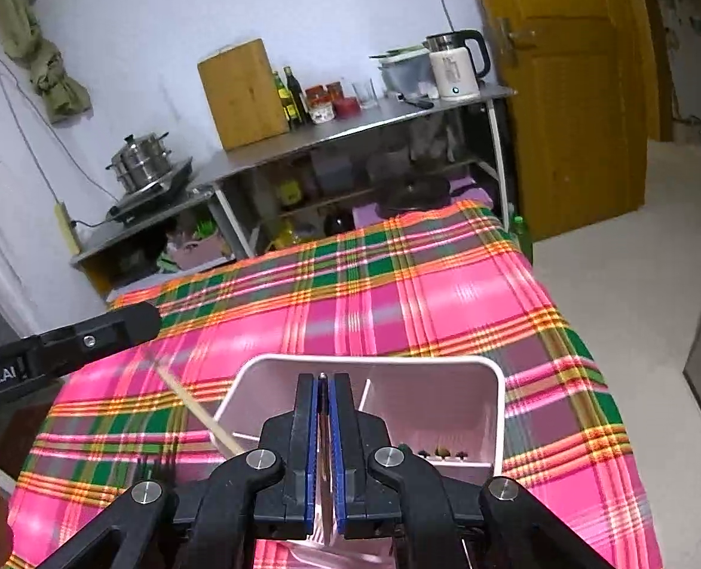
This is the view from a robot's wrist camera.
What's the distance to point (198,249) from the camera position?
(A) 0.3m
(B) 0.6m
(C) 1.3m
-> (C) 1.3m
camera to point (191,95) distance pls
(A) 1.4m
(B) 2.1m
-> (A) 1.4m
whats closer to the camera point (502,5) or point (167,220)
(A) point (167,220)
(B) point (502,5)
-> (B) point (502,5)
